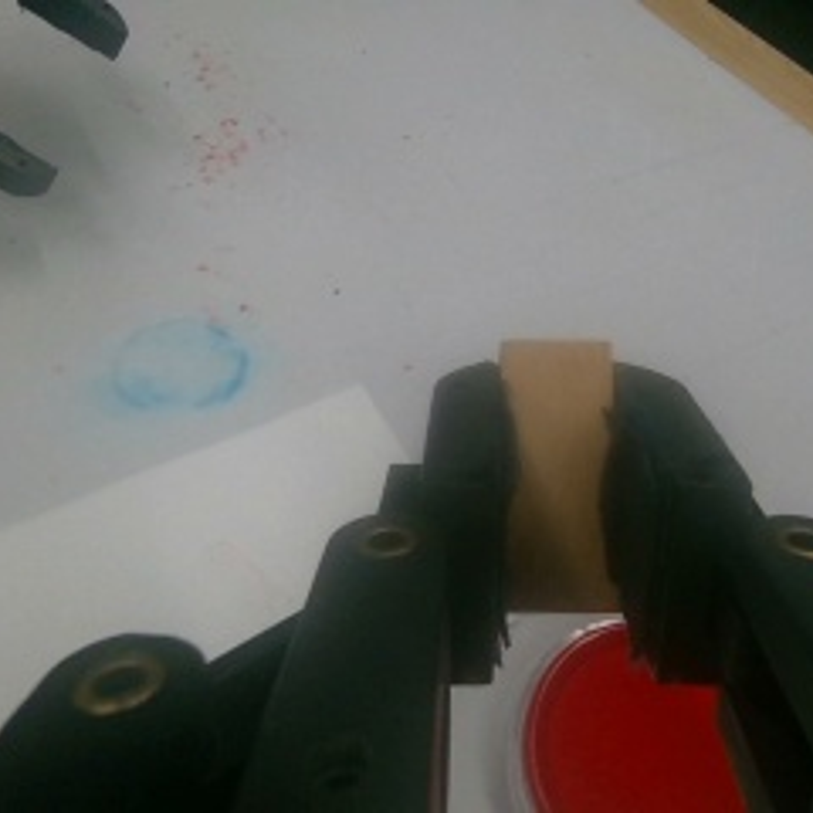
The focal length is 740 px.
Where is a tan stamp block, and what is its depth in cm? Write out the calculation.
Pixel: (553, 465)
Opposite edges: (556, 339), (560, 610)
Span in pixels = √((560 - 556)² + (610 - 339)²) = 271 px
Real span ≈ 3.6 cm
Distance from the camera = focal length · real span / span in pixels = 740 · 3.6 / 271 = 9.8 cm
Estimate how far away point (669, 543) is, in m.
0.08
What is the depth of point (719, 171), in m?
0.41
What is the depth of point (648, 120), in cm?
43.1
